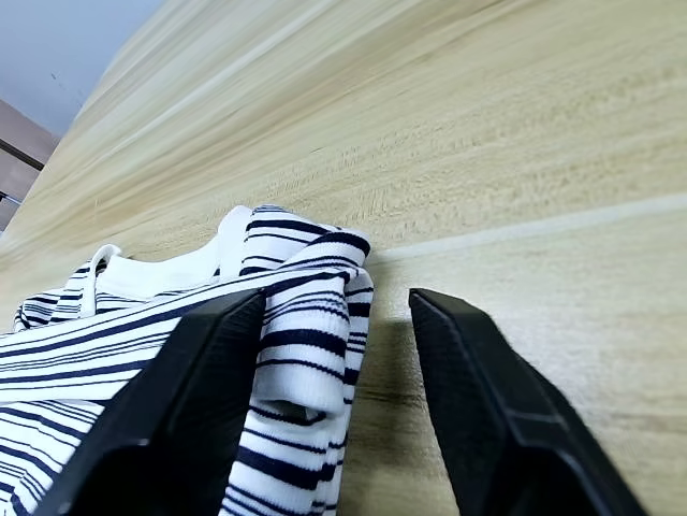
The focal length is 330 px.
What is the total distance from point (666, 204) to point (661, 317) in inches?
1.04

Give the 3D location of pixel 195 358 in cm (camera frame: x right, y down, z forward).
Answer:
(-2.8, 1.6, 6.2)

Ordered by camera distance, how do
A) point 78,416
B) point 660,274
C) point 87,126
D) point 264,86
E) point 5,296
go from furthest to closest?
point 87,126, point 5,296, point 264,86, point 78,416, point 660,274

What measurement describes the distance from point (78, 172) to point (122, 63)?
37.1 cm

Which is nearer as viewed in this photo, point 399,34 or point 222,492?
point 222,492

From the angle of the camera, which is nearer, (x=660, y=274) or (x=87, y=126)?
(x=660, y=274)

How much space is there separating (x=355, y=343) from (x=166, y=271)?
0.424 feet

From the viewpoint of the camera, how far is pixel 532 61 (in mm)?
108

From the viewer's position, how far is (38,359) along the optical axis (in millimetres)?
186

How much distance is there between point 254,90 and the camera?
228 mm

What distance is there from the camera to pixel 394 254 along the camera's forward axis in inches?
4.25

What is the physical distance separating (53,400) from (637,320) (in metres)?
0.242

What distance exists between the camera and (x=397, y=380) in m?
0.089

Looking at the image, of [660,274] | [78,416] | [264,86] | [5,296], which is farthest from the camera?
[5,296]

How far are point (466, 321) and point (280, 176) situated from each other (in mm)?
127

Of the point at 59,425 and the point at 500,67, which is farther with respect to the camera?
the point at 59,425

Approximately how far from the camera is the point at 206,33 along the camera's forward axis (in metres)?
0.377

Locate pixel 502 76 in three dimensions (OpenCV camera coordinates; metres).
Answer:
(0.055, -0.069, 0.113)

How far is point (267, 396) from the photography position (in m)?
0.083

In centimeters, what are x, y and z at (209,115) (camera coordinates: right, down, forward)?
(-10.6, -12.7, 25.8)

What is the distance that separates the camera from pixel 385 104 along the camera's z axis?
0.143 m

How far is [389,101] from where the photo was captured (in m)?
0.143

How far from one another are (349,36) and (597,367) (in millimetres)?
203
